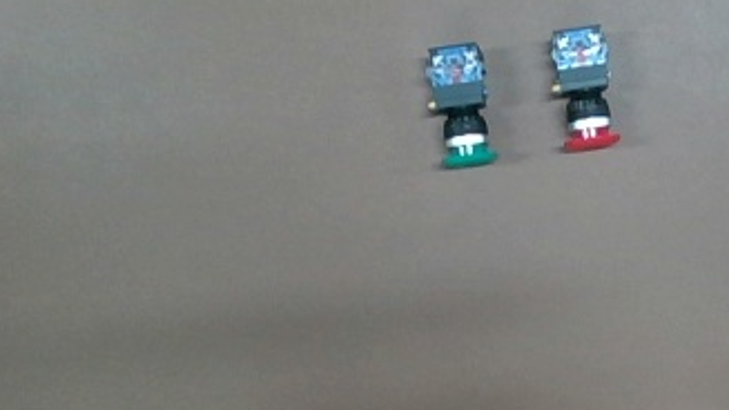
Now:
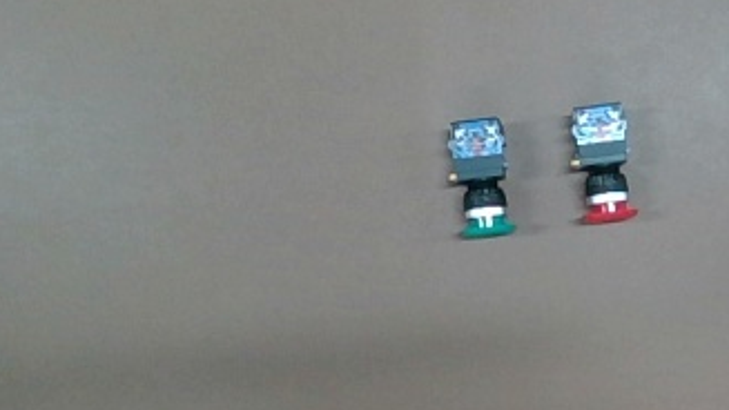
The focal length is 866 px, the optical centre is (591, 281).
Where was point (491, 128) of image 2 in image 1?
[470, 54]
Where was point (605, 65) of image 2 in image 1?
out of view
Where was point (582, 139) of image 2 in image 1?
[563, 63]
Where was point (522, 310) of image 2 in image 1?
[507, 240]
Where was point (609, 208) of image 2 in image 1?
[591, 134]
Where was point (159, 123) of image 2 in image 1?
[131, 56]
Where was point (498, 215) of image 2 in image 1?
[479, 143]
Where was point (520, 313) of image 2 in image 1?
[504, 242]
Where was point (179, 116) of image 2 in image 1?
[152, 49]
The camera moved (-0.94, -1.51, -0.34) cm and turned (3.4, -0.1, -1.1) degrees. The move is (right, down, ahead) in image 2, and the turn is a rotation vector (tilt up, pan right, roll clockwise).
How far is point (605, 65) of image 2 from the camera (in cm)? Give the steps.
In image 1: out of view, so can't triangulate
Depth by eye ≈ 60.1 cm
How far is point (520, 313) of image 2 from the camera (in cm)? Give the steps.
In image 1: (504, 242)
Lens distortion: small
Corrected for the turn = (504, 242) rotated by (-3.4, 0.1, 1.1) degrees = (506, 292)
Shift in y = 292 − 313 = -21 px
Pixels from centre = 292 − 281 = 11 px
Depth = (focal length × move down − pixels from centre × move ahead) / shift = (866 × (-1.51) − 11 × (-0.34)) / (-21) = (-1307.66 − (-3.74)) / (-21) = -1303.92 / (-21) = 62.1 cm
